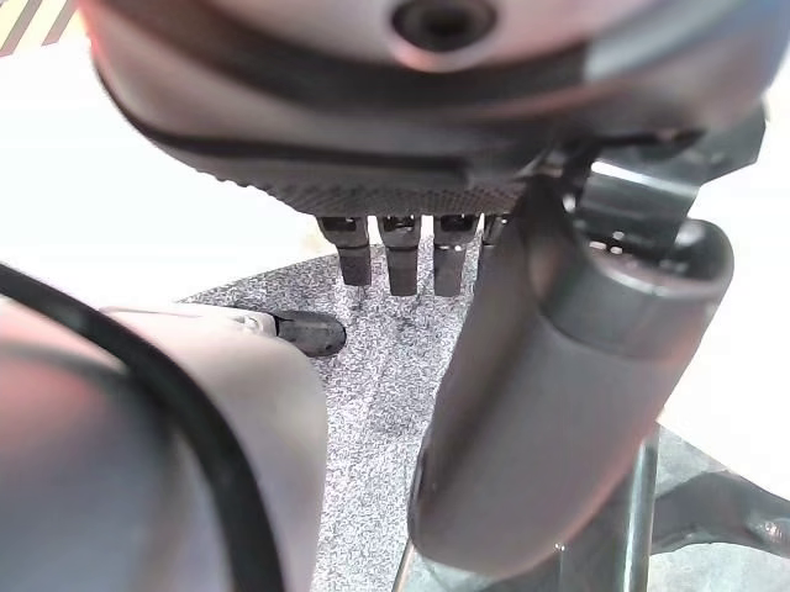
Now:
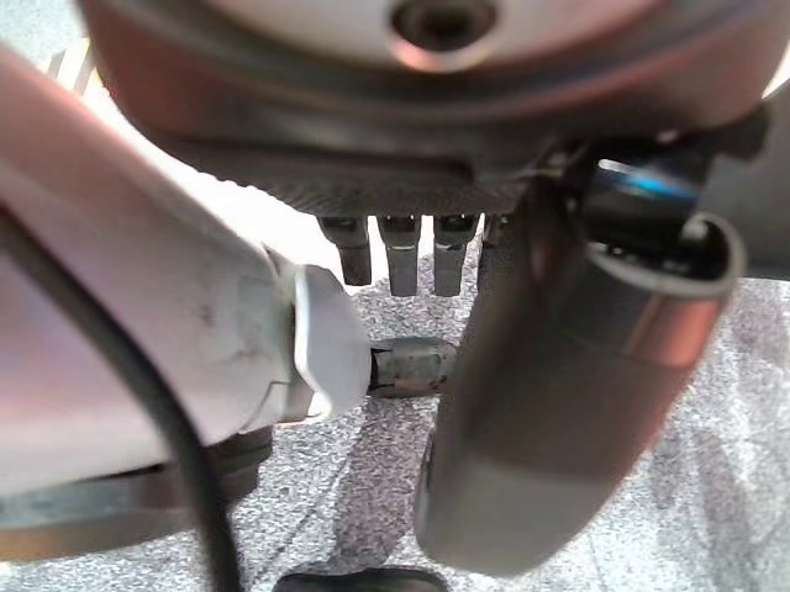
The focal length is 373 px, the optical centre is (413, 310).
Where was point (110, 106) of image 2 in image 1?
[77, 57]
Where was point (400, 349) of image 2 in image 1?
[299, 320]
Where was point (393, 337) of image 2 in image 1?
[295, 309]
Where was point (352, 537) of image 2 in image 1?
hidden
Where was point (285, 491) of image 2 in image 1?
hidden
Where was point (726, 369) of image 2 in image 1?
hidden
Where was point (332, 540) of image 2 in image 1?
hidden
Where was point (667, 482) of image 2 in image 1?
hidden
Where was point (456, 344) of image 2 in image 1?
[342, 323]
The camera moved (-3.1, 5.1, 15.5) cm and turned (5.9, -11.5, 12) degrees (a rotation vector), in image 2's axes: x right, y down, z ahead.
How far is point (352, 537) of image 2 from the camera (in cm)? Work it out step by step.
Match in image 1: hidden, so can't triangulate
Depth: about 39.4 cm
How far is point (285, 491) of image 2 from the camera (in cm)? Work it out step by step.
Match in image 1: hidden, so can't triangulate
Depth: about 39.8 cm
